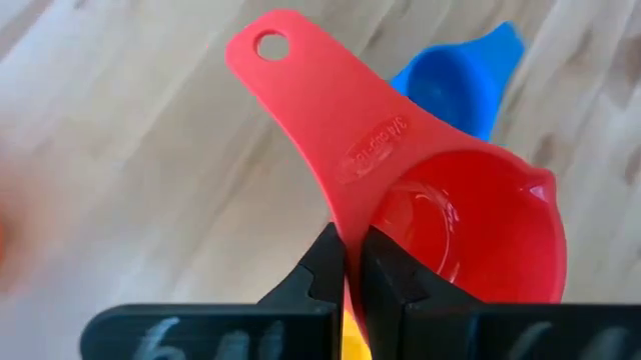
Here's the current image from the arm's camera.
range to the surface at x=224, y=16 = 22.8 centimetres
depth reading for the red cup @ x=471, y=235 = 12.1 centimetres
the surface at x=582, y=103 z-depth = 31.9 centimetres
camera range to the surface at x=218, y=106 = 22.5 centimetres
